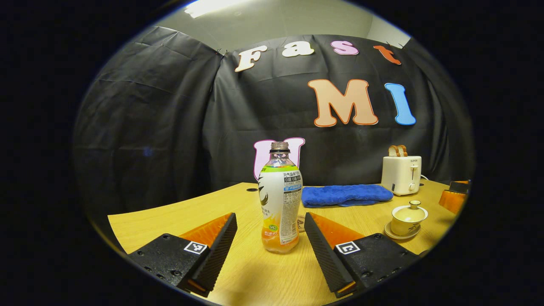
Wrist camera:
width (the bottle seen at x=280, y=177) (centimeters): 5.5
